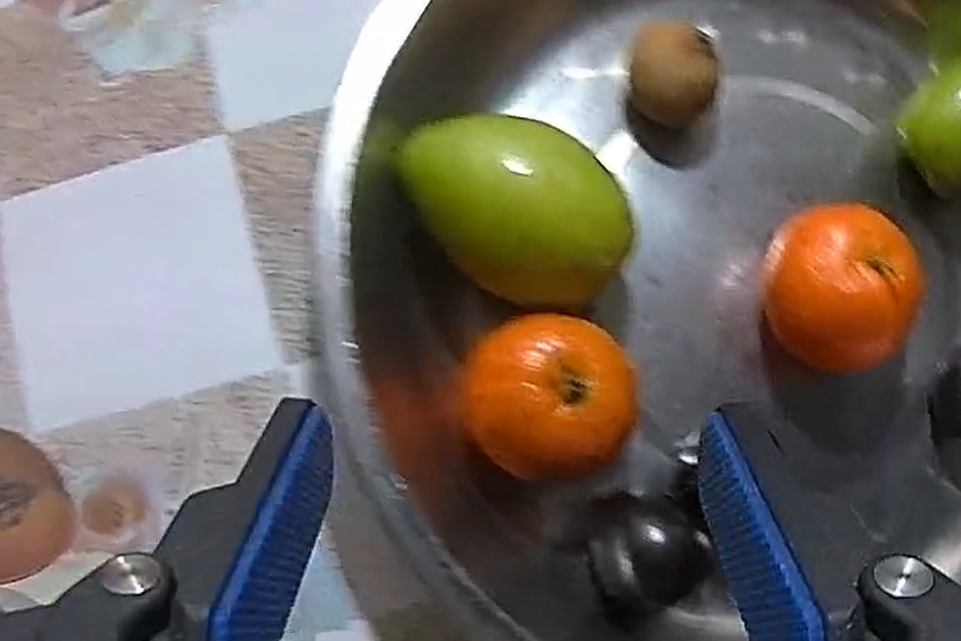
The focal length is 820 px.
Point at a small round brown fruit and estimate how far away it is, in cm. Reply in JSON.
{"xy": [674, 71], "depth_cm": 19.9}
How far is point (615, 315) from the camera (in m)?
0.199
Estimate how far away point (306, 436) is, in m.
0.107
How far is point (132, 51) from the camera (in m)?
0.206
